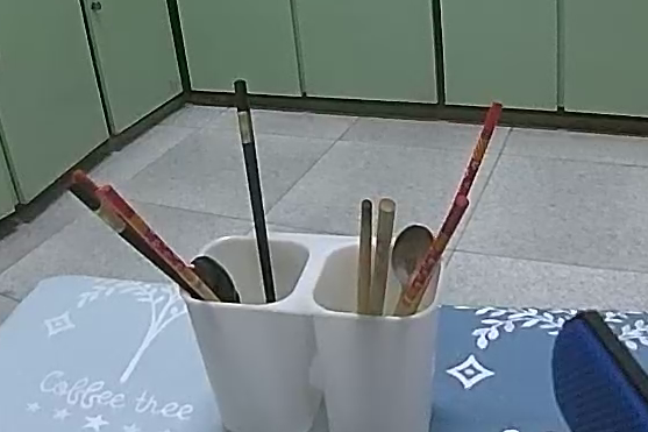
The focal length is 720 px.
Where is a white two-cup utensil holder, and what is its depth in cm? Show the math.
Location: (275, 358)
Opposite edges: (193, 328), (434, 352)
Apparent size = √((434 - 193)² + (352 - 328)²) = 242 px
Actual size ≈ 14.3 cm
Distance = focal length · actual size / apparent size = 720 · 14.3 / 242 = 42.5 cm
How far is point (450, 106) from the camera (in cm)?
212.4
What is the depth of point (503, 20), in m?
1.935
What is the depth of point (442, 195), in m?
1.733
